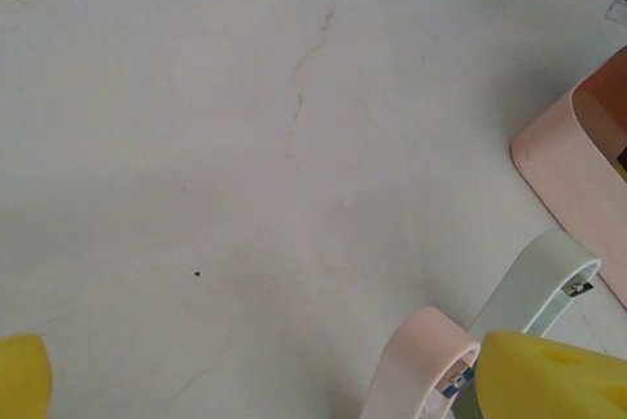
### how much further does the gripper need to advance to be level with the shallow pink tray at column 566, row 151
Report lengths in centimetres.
Approximately 15.1 centimetres.

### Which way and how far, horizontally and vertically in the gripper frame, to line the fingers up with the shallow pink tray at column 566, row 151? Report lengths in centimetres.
Right: 14.5 centimetres; down: 2.4 centimetres.

